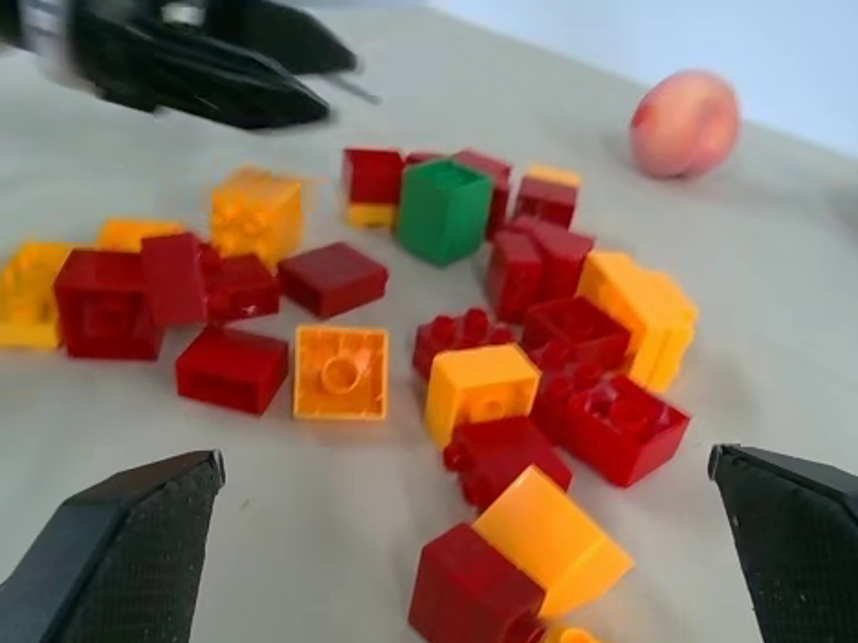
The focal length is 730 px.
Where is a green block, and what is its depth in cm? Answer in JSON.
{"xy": [444, 202], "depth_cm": 34.7}
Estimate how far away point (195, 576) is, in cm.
9.3
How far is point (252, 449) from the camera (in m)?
0.250
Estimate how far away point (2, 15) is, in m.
0.265
